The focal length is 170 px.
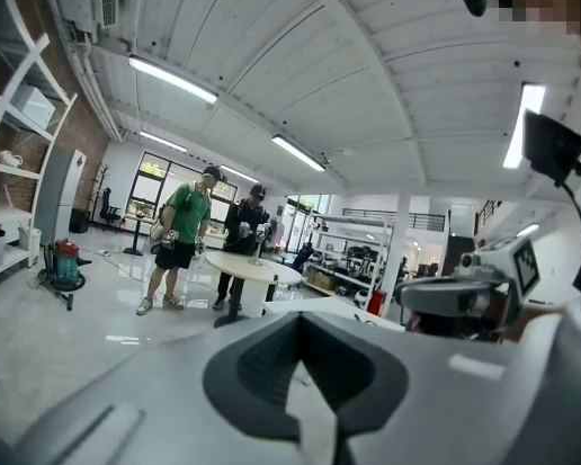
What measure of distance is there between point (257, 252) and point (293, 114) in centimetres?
202.8

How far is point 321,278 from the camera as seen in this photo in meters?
3.589

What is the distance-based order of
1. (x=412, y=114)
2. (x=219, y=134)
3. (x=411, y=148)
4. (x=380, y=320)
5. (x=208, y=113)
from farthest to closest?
(x=219, y=134), (x=208, y=113), (x=411, y=148), (x=412, y=114), (x=380, y=320)

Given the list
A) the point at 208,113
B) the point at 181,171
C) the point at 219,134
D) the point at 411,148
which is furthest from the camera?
the point at 181,171

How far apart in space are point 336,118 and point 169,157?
4560 mm

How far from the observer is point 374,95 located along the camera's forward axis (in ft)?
4.771

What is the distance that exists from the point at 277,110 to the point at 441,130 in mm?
2278

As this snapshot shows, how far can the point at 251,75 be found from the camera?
1569mm

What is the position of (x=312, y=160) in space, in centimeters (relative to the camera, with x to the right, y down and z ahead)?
(38.0, -126.4, 280.9)

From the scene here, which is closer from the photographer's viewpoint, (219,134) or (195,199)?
(195,199)

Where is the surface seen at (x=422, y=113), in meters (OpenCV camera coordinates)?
(1.540, -1.396, 1.407)

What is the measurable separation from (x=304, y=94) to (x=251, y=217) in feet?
5.582

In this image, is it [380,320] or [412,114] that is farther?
[412,114]

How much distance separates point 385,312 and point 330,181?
343.5cm

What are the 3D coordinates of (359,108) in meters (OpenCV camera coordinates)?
(0.855, -1.547, 1.731)

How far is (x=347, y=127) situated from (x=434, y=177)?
2047 mm

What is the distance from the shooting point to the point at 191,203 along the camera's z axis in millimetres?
1582

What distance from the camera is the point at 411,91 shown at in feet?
3.972

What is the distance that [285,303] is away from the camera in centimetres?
85.6

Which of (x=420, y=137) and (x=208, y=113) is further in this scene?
(x=208, y=113)

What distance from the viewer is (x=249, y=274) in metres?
1.310

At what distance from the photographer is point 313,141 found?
2.769 meters

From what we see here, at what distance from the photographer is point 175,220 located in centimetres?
154.0
